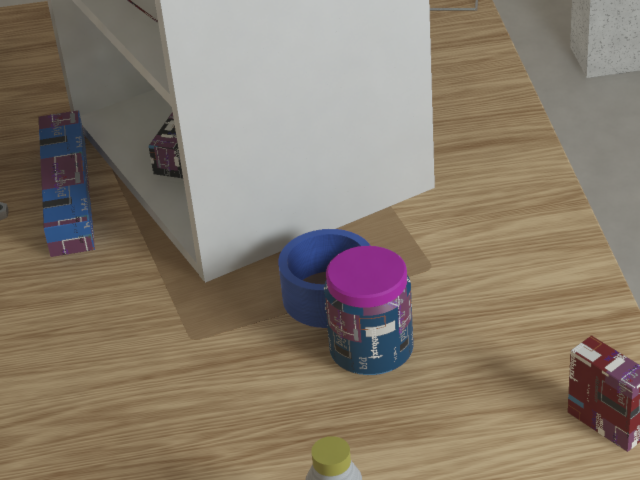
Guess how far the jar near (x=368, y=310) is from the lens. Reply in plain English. The jar near (x=368, y=310) sits about 1.32 metres away.
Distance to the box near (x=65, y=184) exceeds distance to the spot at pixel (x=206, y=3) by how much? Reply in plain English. That's about 0.26 metres.
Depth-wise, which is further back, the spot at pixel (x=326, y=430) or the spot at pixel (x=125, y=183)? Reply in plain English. My answer is the spot at pixel (x=125, y=183).
